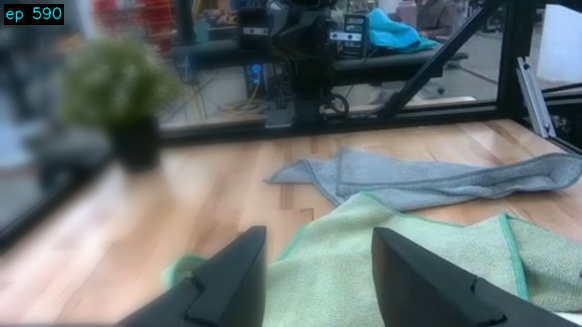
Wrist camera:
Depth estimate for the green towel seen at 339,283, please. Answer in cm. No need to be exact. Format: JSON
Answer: {"estimate_cm": 34}
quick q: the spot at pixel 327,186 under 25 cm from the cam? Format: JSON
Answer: {"estimate": false}
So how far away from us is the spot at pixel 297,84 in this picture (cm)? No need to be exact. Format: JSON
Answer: {"estimate_cm": 71}
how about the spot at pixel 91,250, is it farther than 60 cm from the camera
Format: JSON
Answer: {"estimate": false}
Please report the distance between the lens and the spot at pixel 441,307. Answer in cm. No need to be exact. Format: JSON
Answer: {"estimate_cm": 7}
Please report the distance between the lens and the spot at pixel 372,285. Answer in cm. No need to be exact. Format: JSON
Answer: {"estimate_cm": 33}
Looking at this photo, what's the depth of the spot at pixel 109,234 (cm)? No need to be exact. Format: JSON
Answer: {"estimate_cm": 46}
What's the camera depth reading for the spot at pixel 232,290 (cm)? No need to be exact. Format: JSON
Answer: {"estimate_cm": 7}
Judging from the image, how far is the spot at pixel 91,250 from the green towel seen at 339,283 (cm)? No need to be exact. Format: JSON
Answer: {"estimate_cm": 28}
